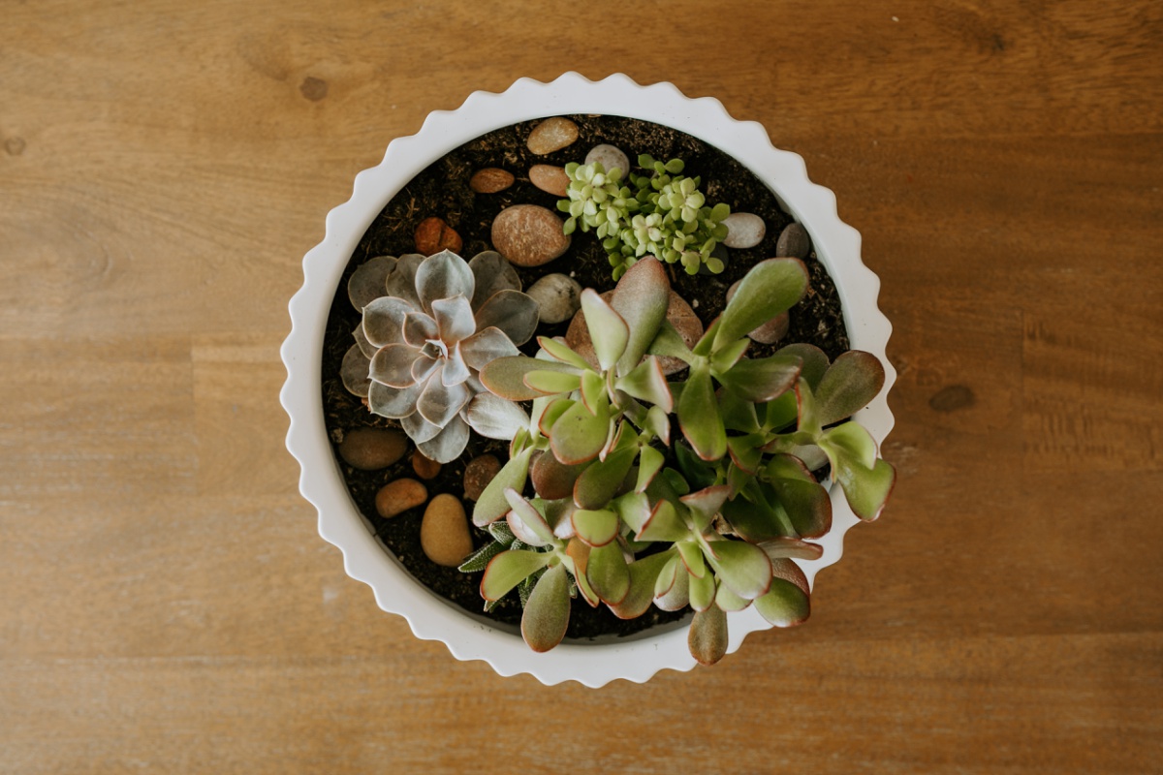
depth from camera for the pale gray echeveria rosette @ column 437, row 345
I'd estimate 22.9 in.
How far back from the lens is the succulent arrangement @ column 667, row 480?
The depth is 21.5 in.
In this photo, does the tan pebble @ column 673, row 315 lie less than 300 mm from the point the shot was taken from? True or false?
False.
